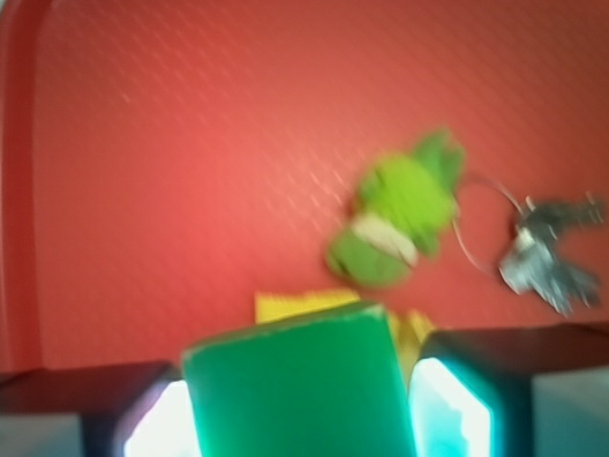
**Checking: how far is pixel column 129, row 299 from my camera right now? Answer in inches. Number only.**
7.3

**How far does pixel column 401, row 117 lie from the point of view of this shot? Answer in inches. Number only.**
7.6

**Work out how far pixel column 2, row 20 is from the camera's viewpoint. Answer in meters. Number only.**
0.183

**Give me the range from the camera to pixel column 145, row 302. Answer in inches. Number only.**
7.3

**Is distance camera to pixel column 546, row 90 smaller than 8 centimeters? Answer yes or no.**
no

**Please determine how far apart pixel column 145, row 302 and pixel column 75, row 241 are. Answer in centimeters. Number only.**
4.7

